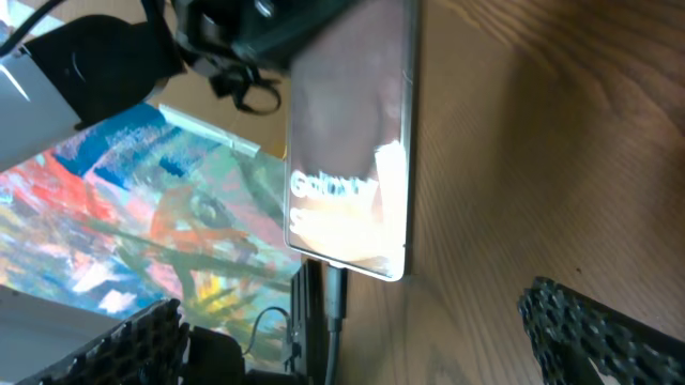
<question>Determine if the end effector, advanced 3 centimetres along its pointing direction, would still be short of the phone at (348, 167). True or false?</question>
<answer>true</answer>
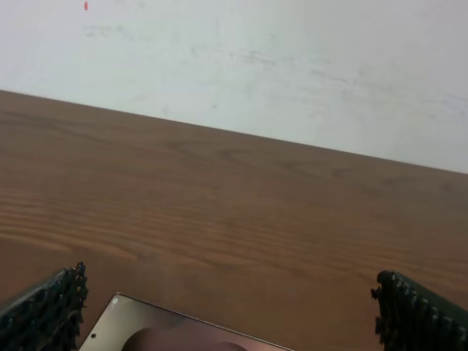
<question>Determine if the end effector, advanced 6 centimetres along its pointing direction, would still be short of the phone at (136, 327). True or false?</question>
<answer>true</answer>
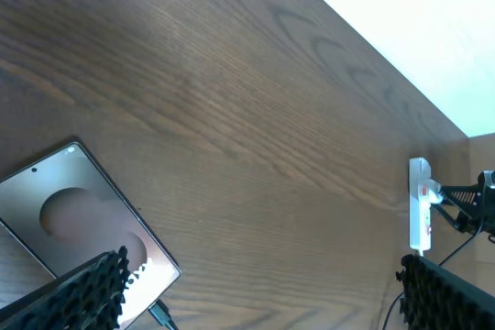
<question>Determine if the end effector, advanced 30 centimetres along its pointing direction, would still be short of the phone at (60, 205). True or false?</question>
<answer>false</answer>
